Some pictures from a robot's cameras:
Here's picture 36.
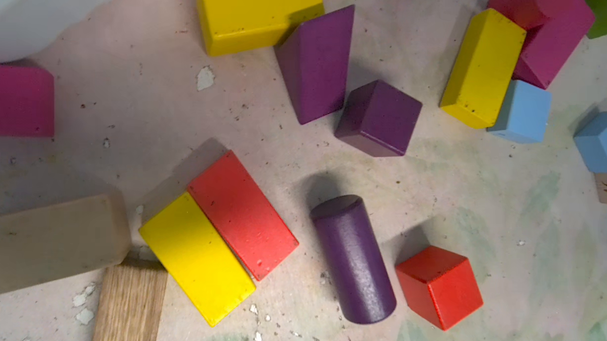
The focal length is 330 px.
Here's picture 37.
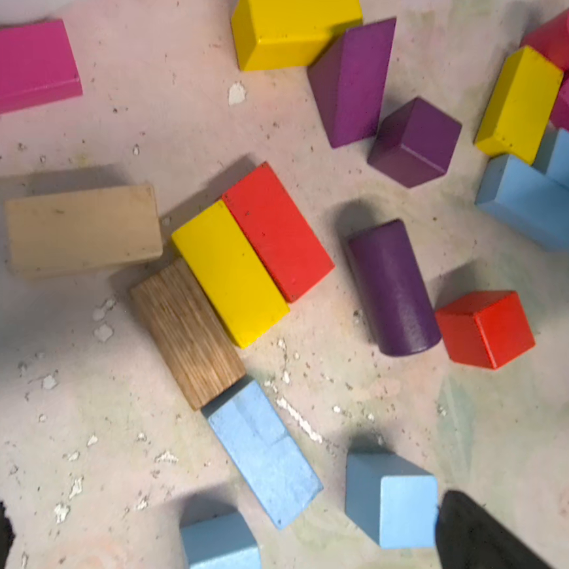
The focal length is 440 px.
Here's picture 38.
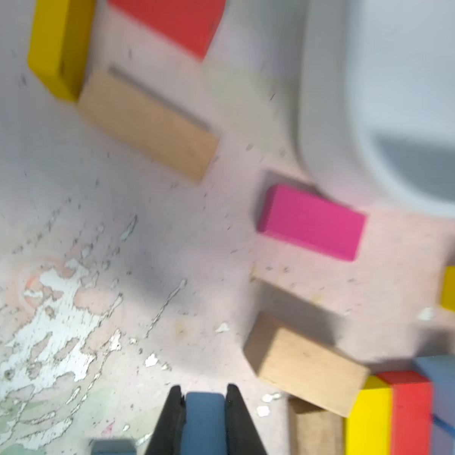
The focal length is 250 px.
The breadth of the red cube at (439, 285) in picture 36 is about 4.2 cm.
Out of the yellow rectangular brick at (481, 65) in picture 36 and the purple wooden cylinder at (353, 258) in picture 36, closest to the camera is the purple wooden cylinder.
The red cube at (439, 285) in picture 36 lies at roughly 18.0 cm from the camera.
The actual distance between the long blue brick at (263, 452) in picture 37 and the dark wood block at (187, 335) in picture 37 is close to 6.1 cm.
